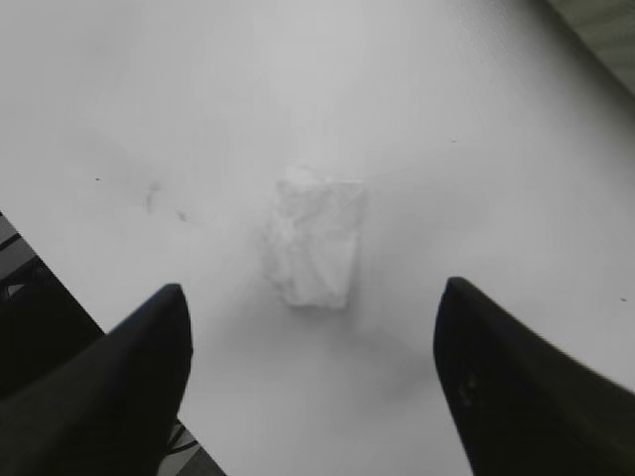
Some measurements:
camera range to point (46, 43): 23.9 cm.
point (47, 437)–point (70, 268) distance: 22.0 cm.
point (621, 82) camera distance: 21.5 cm.
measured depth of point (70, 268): 26.0 cm.
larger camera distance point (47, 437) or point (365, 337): Point (365, 337).
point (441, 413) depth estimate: 25.1 cm.
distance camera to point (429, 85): 22.3 cm.
